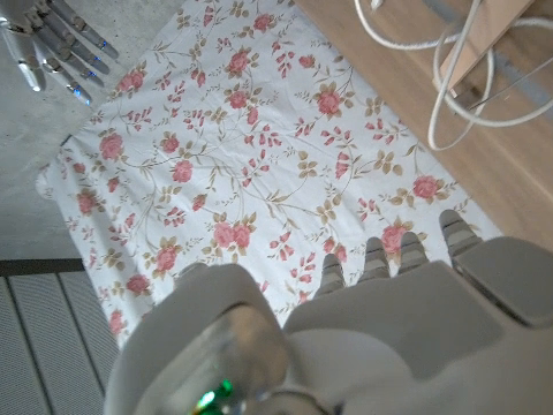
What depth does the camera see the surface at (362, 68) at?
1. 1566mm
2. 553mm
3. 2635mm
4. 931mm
2
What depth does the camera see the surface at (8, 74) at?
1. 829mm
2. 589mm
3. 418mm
1
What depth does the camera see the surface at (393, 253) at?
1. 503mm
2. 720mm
1
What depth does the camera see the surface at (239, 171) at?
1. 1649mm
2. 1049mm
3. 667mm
3
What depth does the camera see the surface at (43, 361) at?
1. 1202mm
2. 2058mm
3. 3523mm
1
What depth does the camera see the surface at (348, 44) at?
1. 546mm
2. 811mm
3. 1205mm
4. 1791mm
1
